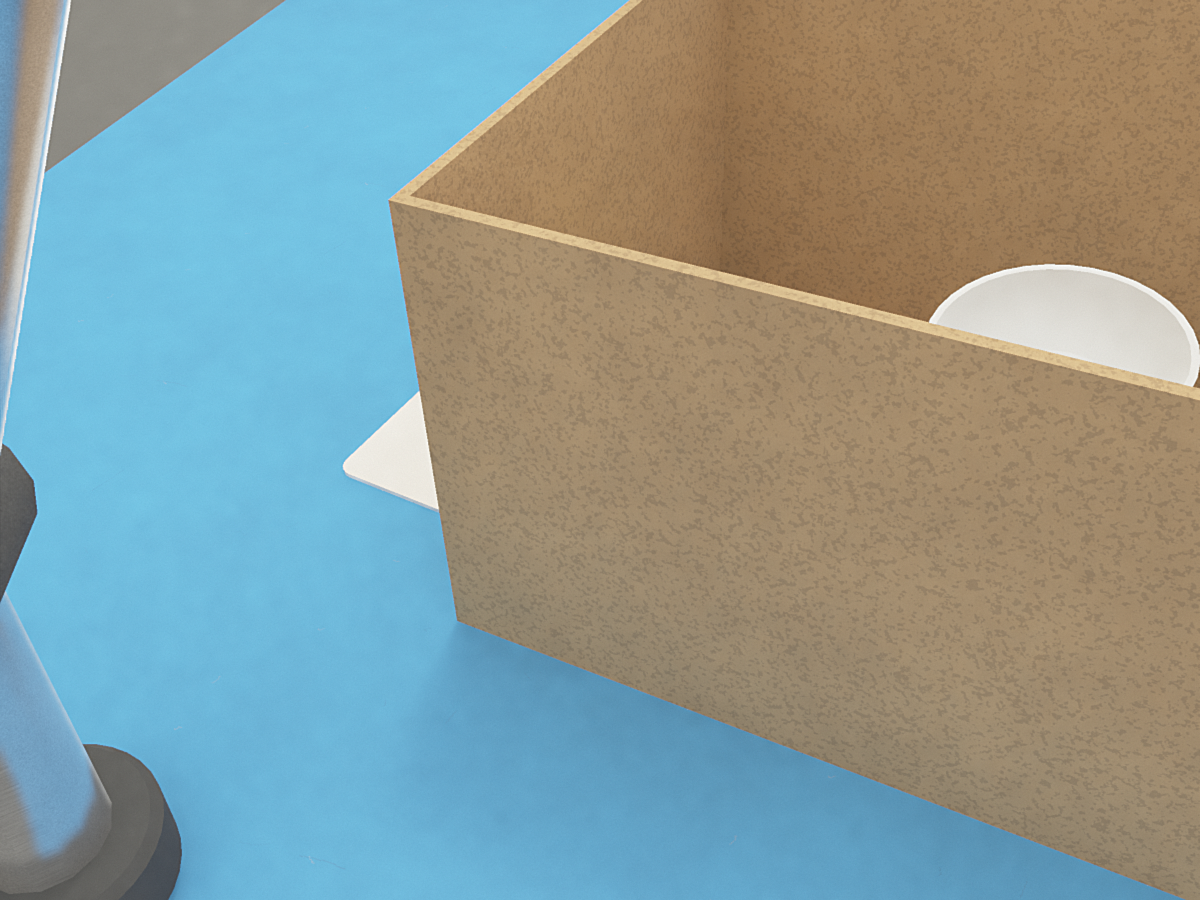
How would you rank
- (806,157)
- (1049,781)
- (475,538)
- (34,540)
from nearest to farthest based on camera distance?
(1049,781), (475,538), (34,540), (806,157)

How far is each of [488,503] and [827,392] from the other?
17.1cm

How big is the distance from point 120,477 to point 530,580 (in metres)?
0.261

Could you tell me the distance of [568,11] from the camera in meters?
1.117

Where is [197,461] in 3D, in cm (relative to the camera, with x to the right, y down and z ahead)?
(-21.4, 0.6, 68.0)

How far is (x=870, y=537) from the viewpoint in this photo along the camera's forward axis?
43.5 centimetres

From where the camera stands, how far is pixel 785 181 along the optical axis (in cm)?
71.2

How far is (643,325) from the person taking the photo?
0.425m

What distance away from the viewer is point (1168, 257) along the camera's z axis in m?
0.636

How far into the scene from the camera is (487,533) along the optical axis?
0.536 metres

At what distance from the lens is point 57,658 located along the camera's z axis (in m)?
0.580

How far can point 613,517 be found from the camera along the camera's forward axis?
492mm

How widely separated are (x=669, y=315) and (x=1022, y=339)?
0.195 meters

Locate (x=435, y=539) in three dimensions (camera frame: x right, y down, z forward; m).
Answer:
(-0.081, 0.044, 0.629)

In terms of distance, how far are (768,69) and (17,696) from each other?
0.475 m

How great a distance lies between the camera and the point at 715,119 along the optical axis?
692 millimetres

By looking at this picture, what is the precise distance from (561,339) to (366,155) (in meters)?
0.539

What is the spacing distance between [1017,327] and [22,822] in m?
0.423

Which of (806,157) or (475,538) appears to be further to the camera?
(806,157)

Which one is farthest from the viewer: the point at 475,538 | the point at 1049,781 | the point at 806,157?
the point at 806,157

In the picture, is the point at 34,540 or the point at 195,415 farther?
the point at 195,415

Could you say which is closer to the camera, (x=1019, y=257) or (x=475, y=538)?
(x=475, y=538)

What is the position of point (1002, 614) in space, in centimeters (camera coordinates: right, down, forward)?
(13.5, 5.5, 42.9)
